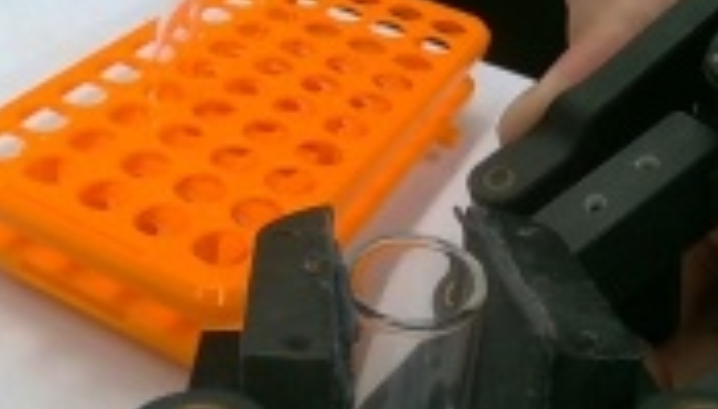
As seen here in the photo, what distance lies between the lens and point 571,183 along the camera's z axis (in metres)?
0.143

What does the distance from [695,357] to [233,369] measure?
110 mm

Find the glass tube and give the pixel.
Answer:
[398,398]

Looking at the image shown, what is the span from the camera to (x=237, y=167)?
1.041ft

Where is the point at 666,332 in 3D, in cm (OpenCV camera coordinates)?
(5.7, 2.4, 16.9)

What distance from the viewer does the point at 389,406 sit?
0.095 meters

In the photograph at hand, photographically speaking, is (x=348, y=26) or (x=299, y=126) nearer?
(x=299, y=126)

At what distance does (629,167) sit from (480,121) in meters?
0.320

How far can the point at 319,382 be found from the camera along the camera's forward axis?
7.9 cm

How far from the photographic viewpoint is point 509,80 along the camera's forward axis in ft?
1.611

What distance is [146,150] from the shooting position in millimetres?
312

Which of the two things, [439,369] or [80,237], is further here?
[80,237]

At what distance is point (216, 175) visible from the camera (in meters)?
0.306

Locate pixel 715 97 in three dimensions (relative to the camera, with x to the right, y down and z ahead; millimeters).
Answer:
(52, -16, 136)

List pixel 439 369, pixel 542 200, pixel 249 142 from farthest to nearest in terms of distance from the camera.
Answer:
pixel 249 142 > pixel 542 200 > pixel 439 369

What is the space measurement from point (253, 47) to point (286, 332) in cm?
31.0

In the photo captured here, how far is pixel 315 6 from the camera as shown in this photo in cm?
42.1
